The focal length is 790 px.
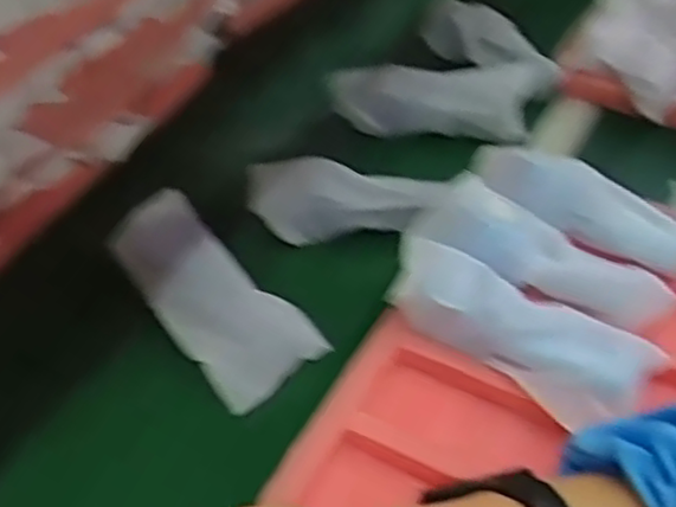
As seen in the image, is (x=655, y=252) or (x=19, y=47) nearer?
(x=19, y=47)

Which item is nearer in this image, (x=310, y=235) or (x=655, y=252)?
(x=655, y=252)

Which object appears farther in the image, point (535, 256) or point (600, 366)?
point (535, 256)

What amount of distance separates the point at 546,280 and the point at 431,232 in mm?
95

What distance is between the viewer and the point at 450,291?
0.56m

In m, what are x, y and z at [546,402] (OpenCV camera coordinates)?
(0.142, 0.101, 0.537)

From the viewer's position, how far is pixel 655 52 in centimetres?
82.6

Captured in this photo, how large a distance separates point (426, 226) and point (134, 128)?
33.1cm

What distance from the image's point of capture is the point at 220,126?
105.7cm

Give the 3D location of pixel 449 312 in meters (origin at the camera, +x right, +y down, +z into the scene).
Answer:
(0.078, 0.041, 0.557)

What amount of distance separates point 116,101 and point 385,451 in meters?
0.42

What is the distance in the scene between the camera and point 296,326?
60.2 cm

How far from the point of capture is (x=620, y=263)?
635mm

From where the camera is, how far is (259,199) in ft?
2.27

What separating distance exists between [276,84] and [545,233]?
20.13 inches

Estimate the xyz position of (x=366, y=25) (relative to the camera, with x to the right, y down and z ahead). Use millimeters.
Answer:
(37, -293, 1015)

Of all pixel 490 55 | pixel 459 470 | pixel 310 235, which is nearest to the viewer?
pixel 459 470

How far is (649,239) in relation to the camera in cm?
64.2

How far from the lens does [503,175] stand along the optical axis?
25.98 inches

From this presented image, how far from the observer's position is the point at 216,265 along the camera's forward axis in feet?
2.03

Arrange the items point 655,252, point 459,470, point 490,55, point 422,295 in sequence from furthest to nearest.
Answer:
point 490,55
point 655,252
point 422,295
point 459,470

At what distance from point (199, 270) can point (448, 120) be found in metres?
0.34

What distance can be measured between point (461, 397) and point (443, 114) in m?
0.36
